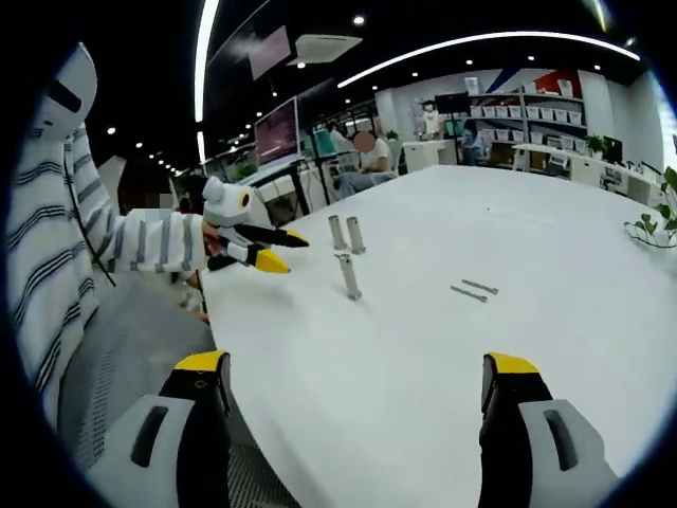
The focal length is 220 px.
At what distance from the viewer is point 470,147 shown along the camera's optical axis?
331.4 centimetres

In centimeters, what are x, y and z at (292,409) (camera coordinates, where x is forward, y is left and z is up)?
(17.0, 5.3, -14.1)

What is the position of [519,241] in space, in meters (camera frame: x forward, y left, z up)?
(0.311, -0.299, 0.028)

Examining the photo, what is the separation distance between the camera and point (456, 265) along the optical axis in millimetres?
306

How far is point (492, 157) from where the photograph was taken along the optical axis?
3.820 m

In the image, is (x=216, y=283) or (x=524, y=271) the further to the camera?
(x=216, y=283)

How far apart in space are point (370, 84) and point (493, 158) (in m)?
3.685

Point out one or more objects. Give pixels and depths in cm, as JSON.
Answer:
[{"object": "loose cotter pins", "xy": [469, 291], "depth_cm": 25.3}]

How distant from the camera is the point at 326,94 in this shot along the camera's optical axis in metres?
1.587

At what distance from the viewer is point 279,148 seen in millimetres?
777

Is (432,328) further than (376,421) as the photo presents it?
Yes

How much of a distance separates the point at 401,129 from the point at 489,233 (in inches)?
230.02

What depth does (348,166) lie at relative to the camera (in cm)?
279.8

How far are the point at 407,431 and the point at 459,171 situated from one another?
0.984m

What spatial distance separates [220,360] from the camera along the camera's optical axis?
0.294 ft

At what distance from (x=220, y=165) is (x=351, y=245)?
18.277 feet

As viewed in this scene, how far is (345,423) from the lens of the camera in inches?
5.90

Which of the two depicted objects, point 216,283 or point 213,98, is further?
point 213,98
